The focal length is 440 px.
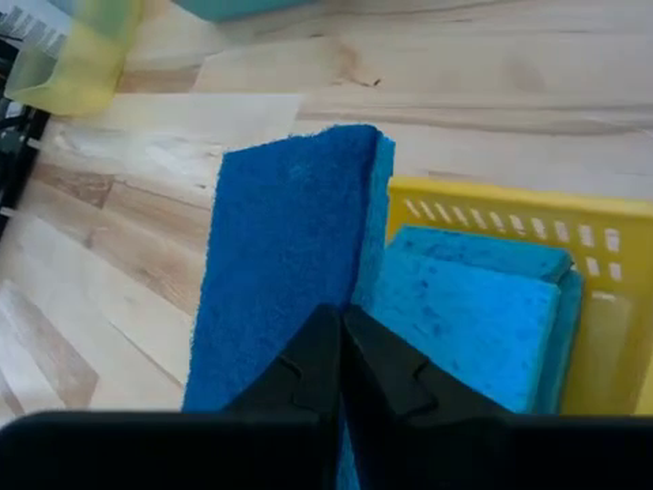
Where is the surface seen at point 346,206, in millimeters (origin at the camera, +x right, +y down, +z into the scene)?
(5, -10, 112)

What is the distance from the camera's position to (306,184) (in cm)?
12.1

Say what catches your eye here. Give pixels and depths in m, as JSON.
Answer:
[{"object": "light-blue sponge", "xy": [476, 320], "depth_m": 0.147}, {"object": "dark-blue sponge", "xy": [286, 259], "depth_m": 0.119}, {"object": "yellow tray", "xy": [625, 272], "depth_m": 0.159}]

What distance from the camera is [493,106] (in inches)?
9.28

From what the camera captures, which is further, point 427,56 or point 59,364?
point 59,364

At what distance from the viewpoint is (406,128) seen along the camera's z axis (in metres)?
0.262

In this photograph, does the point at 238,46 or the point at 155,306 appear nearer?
the point at 155,306

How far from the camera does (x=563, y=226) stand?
150mm

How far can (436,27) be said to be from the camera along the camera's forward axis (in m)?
0.270

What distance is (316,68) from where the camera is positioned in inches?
12.55

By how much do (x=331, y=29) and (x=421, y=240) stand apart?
21.1 centimetres

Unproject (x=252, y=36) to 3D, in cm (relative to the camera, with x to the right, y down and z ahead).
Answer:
(-6.4, -17.8, 37.4)

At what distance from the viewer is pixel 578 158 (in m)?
0.206

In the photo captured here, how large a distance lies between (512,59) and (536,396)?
0.177 meters

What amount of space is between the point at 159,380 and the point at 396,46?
28.4 centimetres

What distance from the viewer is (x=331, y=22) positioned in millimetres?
324

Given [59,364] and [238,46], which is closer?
[238,46]
